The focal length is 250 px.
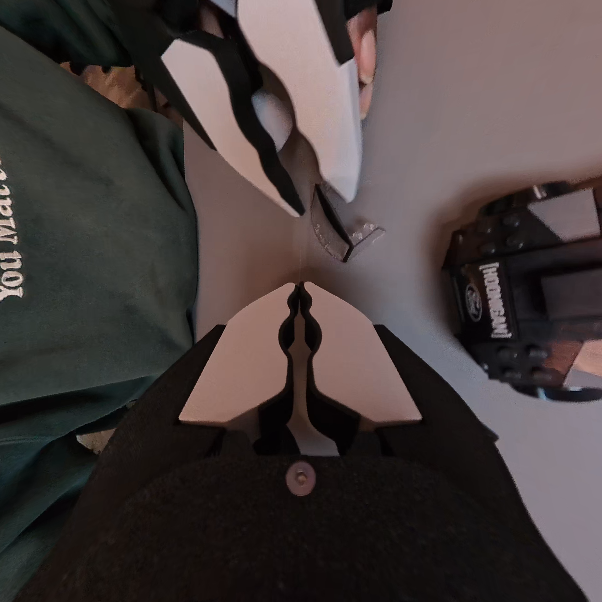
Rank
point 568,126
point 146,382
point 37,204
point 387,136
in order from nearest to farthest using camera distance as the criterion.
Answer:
1. point 568,126
2. point 387,136
3. point 37,204
4. point 146,382

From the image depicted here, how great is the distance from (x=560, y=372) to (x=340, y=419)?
0.269 ft

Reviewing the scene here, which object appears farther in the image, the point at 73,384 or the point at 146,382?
the point at 146,382

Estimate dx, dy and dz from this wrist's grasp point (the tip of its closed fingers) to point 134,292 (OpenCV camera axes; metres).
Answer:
(-0.161, 0.000, 0.101)

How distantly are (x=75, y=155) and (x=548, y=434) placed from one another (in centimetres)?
36.4

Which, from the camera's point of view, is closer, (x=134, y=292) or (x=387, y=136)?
(x=387, y=136)

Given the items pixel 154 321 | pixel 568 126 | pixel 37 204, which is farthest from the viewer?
pixel 154 321

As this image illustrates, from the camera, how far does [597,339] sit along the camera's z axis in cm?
7.9

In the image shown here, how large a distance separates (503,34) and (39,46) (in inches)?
15.65

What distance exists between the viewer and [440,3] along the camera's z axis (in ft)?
0.396

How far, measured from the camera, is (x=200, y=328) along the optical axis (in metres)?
0.287

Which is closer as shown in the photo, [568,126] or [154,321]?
[568,126]

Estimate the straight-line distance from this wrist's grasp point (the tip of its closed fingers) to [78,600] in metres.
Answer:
0.124

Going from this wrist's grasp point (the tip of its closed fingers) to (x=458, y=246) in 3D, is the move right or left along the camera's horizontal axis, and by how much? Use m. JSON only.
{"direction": "right", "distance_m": 0.066}

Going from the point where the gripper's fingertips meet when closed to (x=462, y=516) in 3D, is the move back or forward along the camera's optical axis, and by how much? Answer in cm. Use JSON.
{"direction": "back", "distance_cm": 10.0}

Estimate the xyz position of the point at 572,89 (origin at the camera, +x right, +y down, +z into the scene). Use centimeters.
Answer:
(10.4, -8.1, 9.7)

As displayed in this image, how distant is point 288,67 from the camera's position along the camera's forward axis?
94 millimetres

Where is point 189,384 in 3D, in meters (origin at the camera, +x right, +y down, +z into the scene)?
(-0.032, 0.024, 0.073)

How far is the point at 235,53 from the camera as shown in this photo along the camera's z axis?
0.110m

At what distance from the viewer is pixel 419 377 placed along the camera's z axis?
0.075m

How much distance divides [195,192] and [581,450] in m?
0.332

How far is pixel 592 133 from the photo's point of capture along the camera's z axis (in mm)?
95

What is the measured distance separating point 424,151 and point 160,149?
273mm

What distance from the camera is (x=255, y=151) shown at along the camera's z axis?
12.6cm

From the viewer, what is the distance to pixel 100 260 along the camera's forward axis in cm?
22.7

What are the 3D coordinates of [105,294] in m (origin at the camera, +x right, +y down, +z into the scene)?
(-0.180, -0.006, 0.233)

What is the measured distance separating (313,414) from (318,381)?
11 mm
